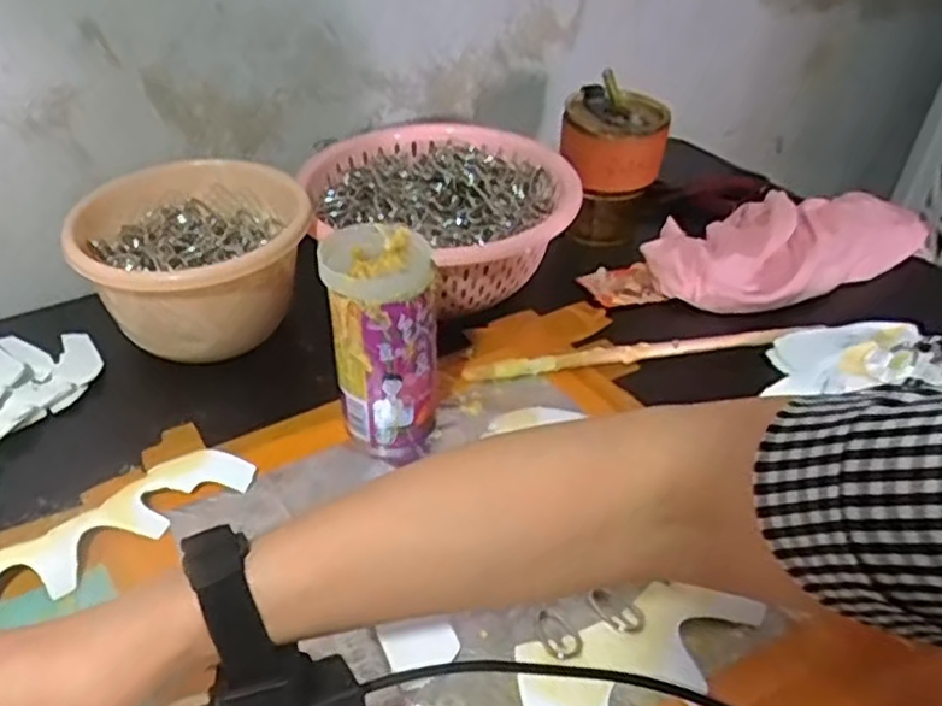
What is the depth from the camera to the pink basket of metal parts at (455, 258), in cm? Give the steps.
Opposite edges: (302, 186), (582, 186)
Physical size across the line of sight: about 23.1 cm
Size in the image = 582 - 302 = 280 px
Focal length: about 790 px
Distance = focal length * physical size / size in the image = 790 * 23.1 / 280 = 65.2 cm
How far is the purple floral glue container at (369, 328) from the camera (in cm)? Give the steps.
Opposite edges: (369, 223), (410, 461)
Physical size across the line of sight: about 15.5 cm
Size in the image = sqrt((410 - 369)^2 + (461 - 223)^2) = 242 px
Distance = focal length * physical size / size in the image = 790 * 15.5 / 242 = 50.6 cm
